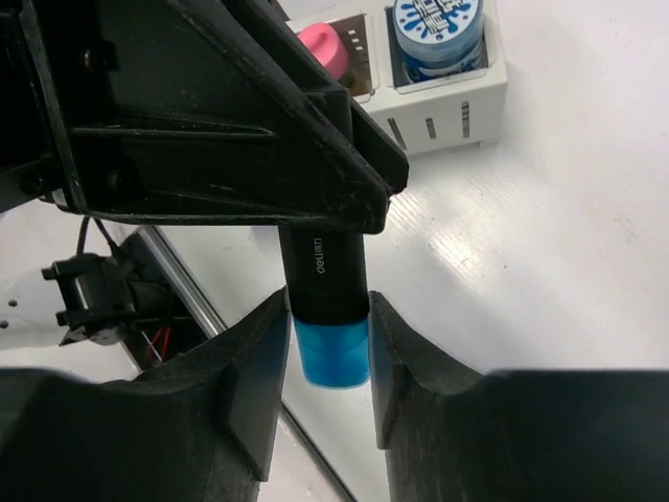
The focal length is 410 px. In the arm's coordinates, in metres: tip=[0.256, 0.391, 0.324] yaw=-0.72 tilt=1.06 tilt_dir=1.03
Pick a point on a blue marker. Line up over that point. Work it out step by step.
Blue marker: pixel (326, 303)
Spot straight below the gripper: (327, 300)
Offset right in the picture ~ 0.005 m
Offset up in the picture ~ -0.001 m
Picture right, in the arm's axes = (cos(yaw), sin(yaw)) = (cos(-0.72), sin(-0.72)) = (0.752, -0.659)
Picture up, in the arm's axes = (-sin(yaw), cos(yaw)) = (0.659, 0.752)
Move = offset right * picture right + offset up * picture up = 0.005 * (0.752, -0.659) + (-0.001) * (0.659, 0.752) = (0.003, -0.004) m
Target = tip + move = (0.256, 0.391) + (0.003, -0.004) = (0.259, 0.387) m
Length of the move = sqrt(0.003**2 + (-0.004)**2) = 0.005 m
Lined up before moving (within 0.02 m)? 0.005 < 0.02, so yes
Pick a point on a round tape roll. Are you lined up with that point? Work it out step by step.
Round tape roll: pixel (437, 31)
Spot straight below the gripper: (327, 300)
Offset right in the picture ~ 0.034 m
Offset up in the picture ~ 0.192 m
Picture right, in the arm's axes = (cos(yaw), sin(yaw)) = (cos(-0.72), sin(-0.72)) = (0.752, -0.659)
Picture up, in the arm's axes = (-sin(yaw), cos(yaw)) = (0.659, 0.752)
Move = offset right * picture right + offset up * picture up = 0.034 * (0.752, -0.659) + 0.192 * (0.659, 0.752) = (0.152, 0.122) m
Target = tip + move = (0.256, 0.391) + (0.152, 0.122) = (0.408, 0.513) m
Length of the move = sqrt(0.152**2 + 0.122**2) = 0.195 m
Lined up (within 0.02 m)? 0.195 >= 0.02, so no
